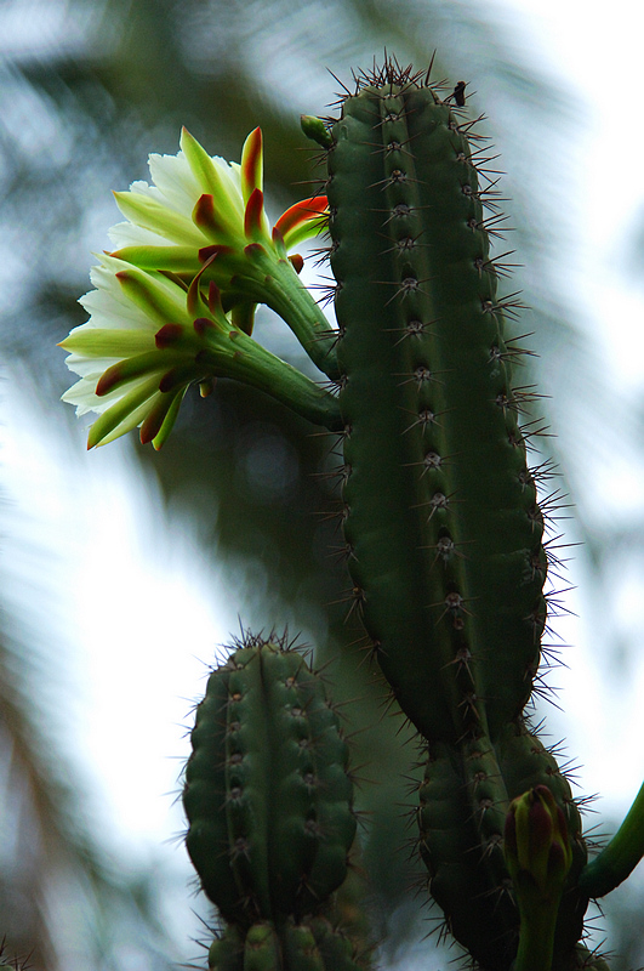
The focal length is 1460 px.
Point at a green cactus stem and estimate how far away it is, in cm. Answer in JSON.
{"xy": [433, 416], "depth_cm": 80.7}
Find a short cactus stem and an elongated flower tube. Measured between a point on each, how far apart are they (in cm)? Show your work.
Short cactus stem: pixel (268, 789), depth ≈ 90.2 cm
Elongated flower tube: pixel (167, 356), depth ≈ 86.5 cm
Gap across the image ≈ 27.0 cm
Depth gap = 90.2 − 86.5 = 3.7 cm
Distance = √(gap across the image² + depth gap²) = √(27.0² + 3.7²) = 27.3 cm
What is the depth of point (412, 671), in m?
0.793
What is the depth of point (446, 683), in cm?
78.7
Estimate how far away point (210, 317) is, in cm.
86.5
